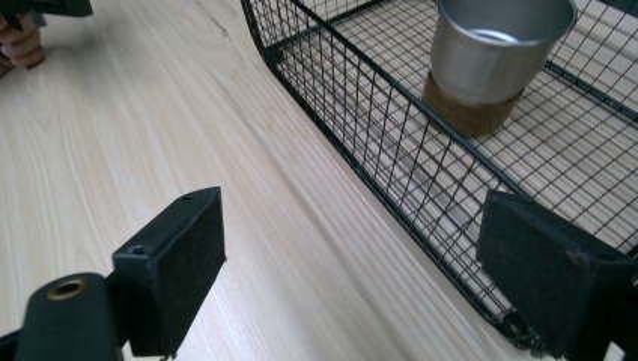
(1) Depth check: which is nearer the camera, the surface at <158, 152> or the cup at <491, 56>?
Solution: Looks like the cup at <491, 56>.
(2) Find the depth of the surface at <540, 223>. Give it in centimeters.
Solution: Roughly 7.6 cm from the viewpoint.
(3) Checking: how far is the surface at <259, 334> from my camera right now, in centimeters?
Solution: That's 19.7 cm.
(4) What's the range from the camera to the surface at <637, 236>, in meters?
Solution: Approximately 0.208 m.
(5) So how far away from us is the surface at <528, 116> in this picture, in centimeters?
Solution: About 26.5 cm.
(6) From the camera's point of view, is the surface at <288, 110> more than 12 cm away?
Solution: yes
